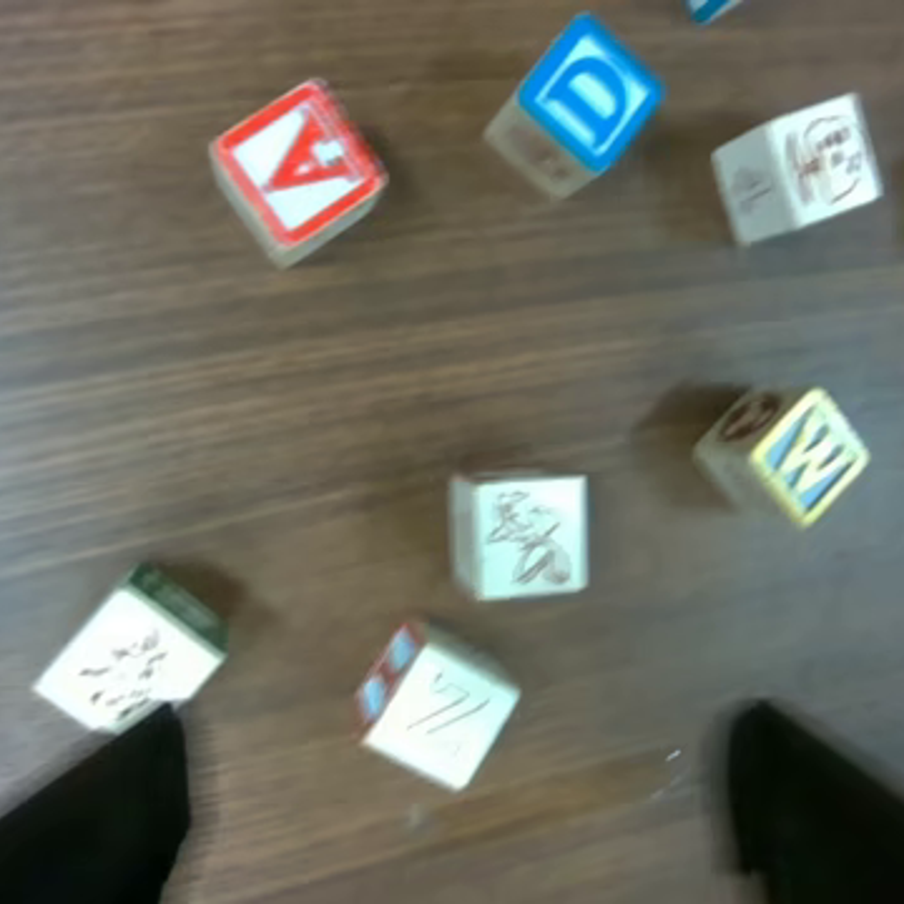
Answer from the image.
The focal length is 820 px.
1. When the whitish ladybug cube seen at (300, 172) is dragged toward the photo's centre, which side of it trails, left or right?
Left.
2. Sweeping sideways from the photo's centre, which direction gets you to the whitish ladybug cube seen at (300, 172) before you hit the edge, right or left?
Left.
